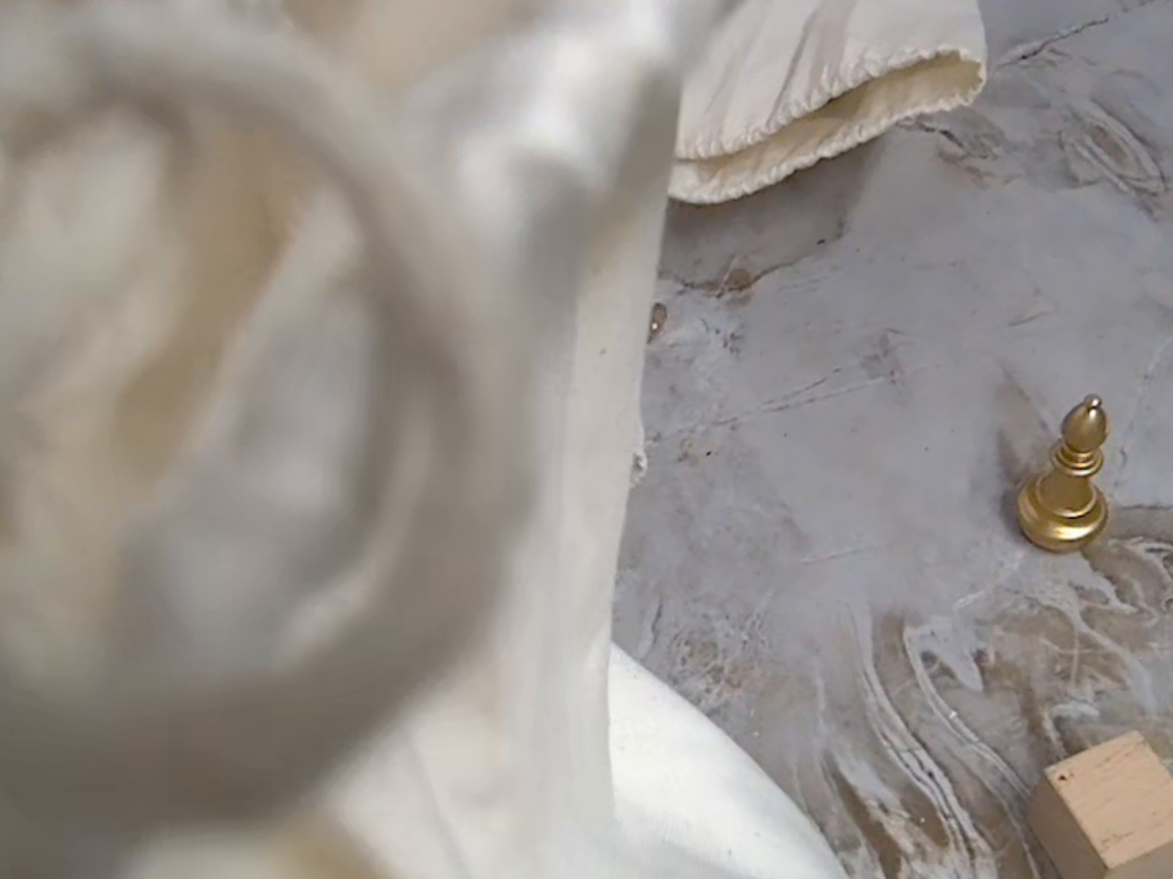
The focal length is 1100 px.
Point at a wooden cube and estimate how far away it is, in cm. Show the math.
Pixel: (1114, 814)
Opposite edges: (1048, 859), (1172, 779)
Size in the image = √((1172 - 1048)² + (859 - 779)²) = 148 px
True size ≈ 3.9 cm
Distance from the camera = focal length · true size / size in the image = 1100 · 3.9 / 148 = 29.0 cm
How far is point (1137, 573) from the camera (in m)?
0.37
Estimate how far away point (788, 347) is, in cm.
45.2
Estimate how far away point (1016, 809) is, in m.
0.33
